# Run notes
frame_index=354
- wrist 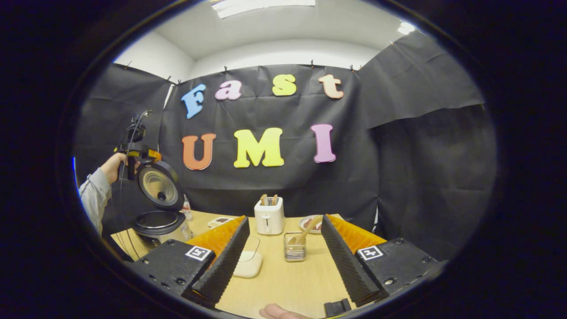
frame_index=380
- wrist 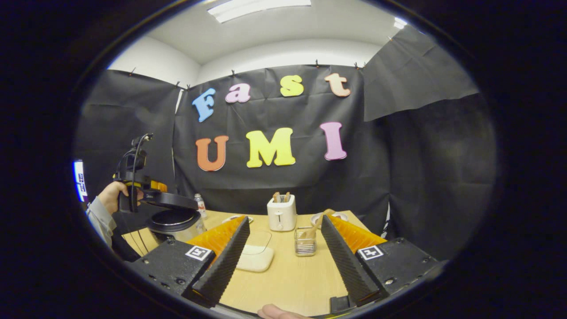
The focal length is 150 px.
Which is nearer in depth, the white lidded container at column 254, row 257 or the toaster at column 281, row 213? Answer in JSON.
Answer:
{"value": "white lidded container"}
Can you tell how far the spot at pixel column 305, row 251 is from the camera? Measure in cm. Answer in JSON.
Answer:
{"value_cm": 41.5}
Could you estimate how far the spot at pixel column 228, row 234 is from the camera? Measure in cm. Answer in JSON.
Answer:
{"value_cm": 10.1}
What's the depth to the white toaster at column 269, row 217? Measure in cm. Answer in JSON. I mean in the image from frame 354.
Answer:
{"value_cm": 59.8}
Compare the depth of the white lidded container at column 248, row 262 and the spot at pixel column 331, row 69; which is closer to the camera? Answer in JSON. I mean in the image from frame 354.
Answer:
{"value": "white lidded container at column 248, row 262"}
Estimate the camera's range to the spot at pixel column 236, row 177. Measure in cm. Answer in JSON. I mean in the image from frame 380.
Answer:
{"value_cm": 103.6}
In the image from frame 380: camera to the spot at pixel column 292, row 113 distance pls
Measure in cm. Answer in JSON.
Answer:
{"value_cm": 105.1}
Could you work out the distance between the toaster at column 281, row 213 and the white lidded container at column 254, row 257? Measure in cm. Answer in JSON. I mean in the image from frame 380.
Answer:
{"value_cm": 27.9}
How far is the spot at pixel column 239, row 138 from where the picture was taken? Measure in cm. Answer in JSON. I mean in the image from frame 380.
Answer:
{"value_cm": 106.7}
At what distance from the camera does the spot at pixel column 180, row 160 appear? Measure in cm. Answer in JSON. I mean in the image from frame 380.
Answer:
{"value_cm": 103.0}
